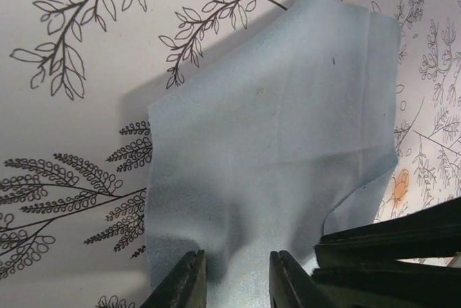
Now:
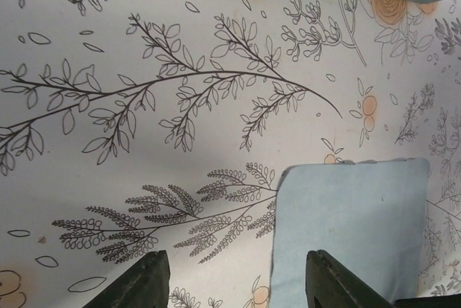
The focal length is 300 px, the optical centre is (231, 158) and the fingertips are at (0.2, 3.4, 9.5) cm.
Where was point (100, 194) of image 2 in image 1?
out of view
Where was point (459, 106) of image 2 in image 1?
[451, 16]
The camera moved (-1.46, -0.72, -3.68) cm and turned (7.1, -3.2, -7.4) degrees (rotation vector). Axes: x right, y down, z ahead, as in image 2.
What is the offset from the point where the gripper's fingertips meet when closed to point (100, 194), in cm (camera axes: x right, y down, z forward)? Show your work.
Match in image 1: out of view, so can't triangulate
Estimated depth ≈ 9.7 cm
Right of the camera = (x − centre x) × depth ÷ focal length = (100 − 231) × 9.7 ÷ 300 = -4.2 cm
Down from the camera = (y − centre y) × depth ÷ focal length = (194 − 158) × 9.7 ÷ 300 = 1.2 cm
From the fingertips = (right, down, depth) − fingertips = (-4.2, 1.2, 9.7) − (0.2, 3.4, 9.5) = (-4.4, -2.2, 0.2) cm
Between the fingers? no
